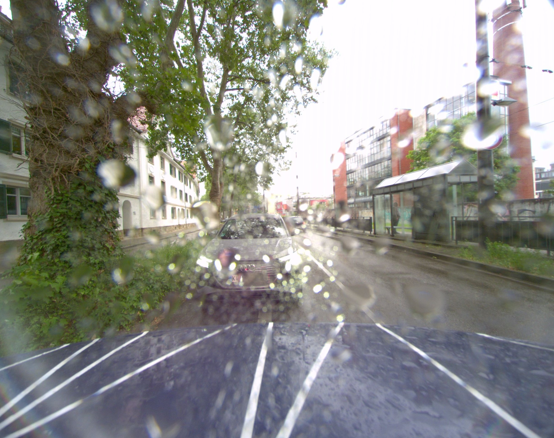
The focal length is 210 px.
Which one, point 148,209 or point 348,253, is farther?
point 148,209

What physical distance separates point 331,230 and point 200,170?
1333 cm

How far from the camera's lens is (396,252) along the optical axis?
29.0ft

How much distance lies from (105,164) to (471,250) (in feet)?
32.6

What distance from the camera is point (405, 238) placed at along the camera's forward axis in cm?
980

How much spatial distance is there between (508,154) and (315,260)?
120 ft

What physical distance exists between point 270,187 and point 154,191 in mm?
12712

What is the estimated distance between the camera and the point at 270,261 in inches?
129

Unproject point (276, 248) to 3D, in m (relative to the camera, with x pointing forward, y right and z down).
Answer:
(3.89, -0.02, 0.55)

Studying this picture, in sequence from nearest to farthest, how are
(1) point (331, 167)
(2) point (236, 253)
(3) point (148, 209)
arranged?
(2) point (236, 253)
(3) point (148, 209)
(1) point (331, 167)

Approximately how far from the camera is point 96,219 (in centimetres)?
309

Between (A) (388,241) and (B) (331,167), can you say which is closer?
(A) (388,241)

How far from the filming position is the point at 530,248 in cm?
571

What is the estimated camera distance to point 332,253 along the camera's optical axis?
351 inches

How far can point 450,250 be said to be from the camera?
7570 millimetres

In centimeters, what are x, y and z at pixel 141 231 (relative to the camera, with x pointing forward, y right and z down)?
(1959, -1299, 121)

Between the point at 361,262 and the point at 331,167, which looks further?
the point at 331,167

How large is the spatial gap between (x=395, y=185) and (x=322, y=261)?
603 cm

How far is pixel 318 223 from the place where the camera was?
70.2ft

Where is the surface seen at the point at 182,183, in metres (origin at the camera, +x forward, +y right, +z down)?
(33.42, -15.51, -5.76)

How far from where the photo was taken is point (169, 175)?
27719 millimetres

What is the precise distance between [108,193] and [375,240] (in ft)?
36.6

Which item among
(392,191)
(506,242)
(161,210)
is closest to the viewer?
(506,242)
